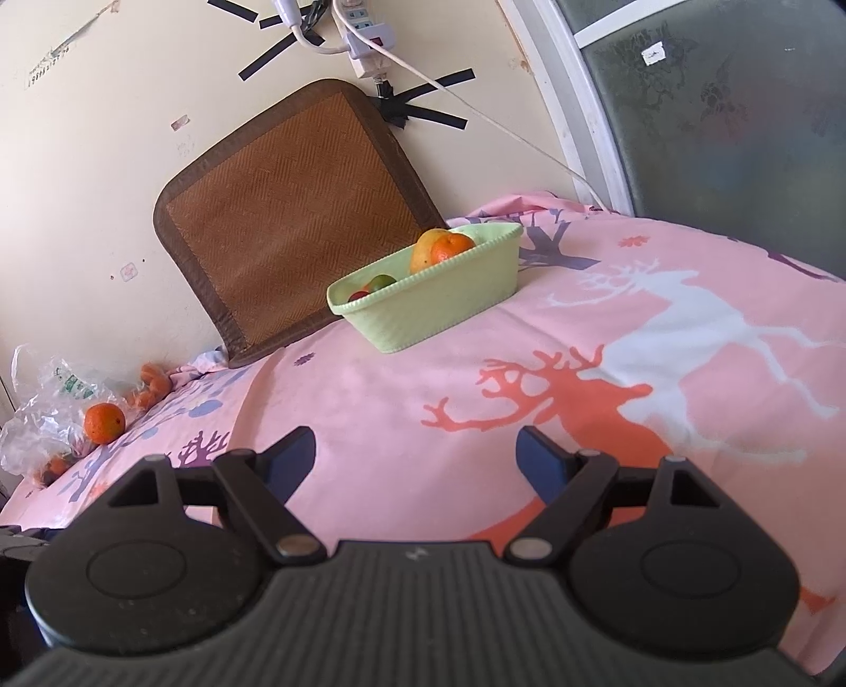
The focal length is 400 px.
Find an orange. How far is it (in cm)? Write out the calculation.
Position in the image: (450, 242)
Edge pixels: (430, 254), (468, 236)
Span in pixels = √((468 - 430)² + (254 - 236)²) = 42 px
Real span ≈ 3.7 cm
Depth = focal length × real span / span in pixels = 400 × 3.7 / 42 = 35.2 cm
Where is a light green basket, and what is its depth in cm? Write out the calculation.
Position in the image: (424, 304)
Edge pixels: (351, 323), (518, 245)
Span in pixels = √((518 - 351)² + (323 - 245)²) = 184 px
Real span ≈ 14.9 cm
Depth = focal length × real span / span in pixels = 400 × 14.9 / 184 = 32.4 cm
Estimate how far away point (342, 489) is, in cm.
19.6
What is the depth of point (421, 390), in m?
0.250
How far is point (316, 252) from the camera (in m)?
0.567
